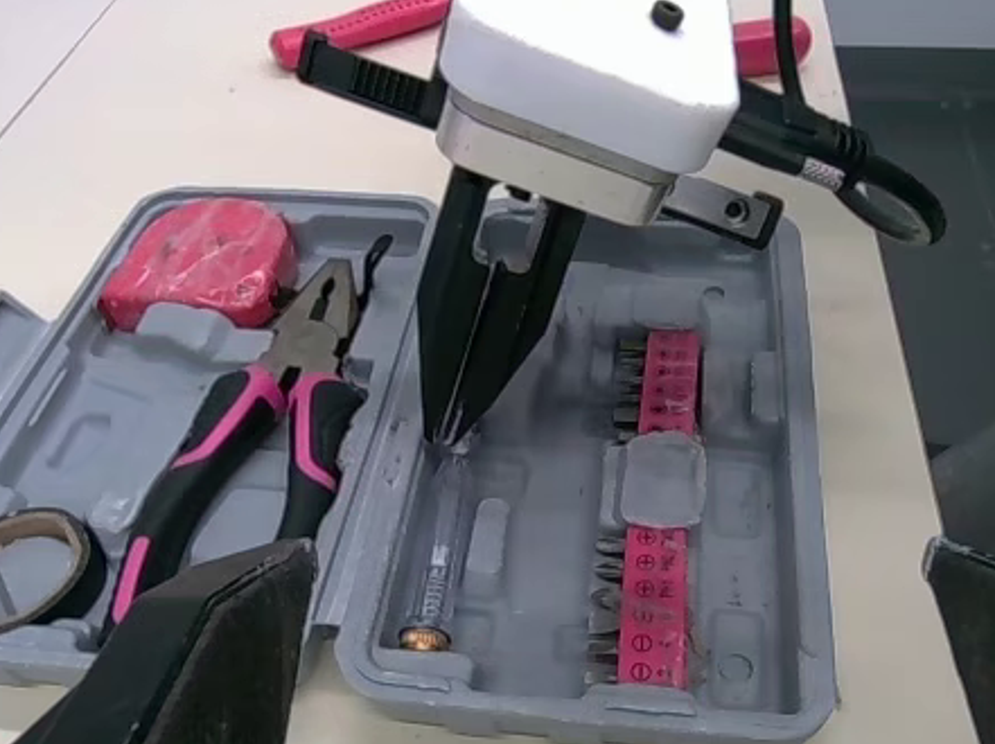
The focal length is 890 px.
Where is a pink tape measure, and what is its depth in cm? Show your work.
Position in the image: (192, 262)
Edges: (119, 264), (295, 261)
Apparent span = sqrt((295 - 119)^2 + (264 - 261)^2) = 176 px
True span: about 6.3 cm
Distance from the camera = focal length * true span / apparent span = 890 * 6.3 / 176 = 31.9 cm
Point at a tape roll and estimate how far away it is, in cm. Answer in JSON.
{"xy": [12, 571], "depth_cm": 25.2}
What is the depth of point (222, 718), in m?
0.072
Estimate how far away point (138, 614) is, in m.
0.074
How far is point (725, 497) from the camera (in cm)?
25.8
